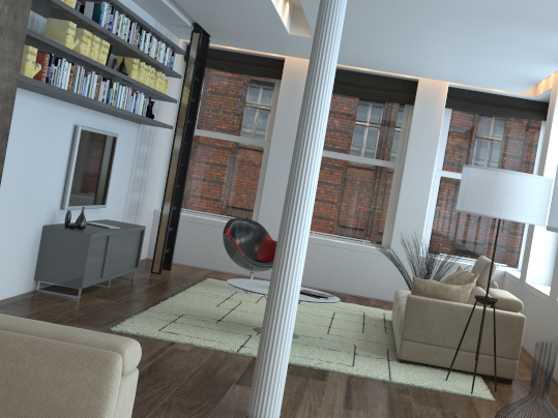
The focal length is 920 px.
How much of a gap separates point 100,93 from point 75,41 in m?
0.81

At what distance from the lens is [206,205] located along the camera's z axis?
504 inches

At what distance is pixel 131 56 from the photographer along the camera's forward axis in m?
9.39

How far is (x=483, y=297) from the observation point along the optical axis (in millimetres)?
7218

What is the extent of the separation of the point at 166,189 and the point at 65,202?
243cm

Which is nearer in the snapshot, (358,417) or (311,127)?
(311,127)

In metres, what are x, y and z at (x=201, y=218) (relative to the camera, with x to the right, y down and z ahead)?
(-1.05, 0.13, 12.48)

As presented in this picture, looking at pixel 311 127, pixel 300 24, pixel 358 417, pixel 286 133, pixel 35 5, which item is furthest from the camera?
pixel 286 133

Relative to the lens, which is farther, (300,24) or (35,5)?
(300,24)

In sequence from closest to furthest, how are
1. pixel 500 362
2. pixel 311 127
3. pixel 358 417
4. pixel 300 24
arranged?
pixel 311 127
pixel 358 417
pixel 500 362
pixel 300 24

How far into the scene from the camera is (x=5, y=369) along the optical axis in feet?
10.4

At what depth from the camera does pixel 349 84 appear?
12.5 meters

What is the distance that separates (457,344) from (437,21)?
2.83 m

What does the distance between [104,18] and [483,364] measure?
437 centimetres

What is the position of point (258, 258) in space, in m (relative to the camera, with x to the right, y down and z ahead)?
(-0.24, 0.58, 10.94)

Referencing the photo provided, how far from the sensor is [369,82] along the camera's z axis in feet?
40.9

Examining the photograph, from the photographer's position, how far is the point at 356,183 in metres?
12.6

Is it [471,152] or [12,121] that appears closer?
[12,121]

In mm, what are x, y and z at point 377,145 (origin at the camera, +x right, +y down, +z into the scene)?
(1356, -878, 12592)

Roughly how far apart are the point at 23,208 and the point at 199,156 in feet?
16.9

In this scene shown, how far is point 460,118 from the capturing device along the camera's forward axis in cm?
1246

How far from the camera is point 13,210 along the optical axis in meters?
7.63

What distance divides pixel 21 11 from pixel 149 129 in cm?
547
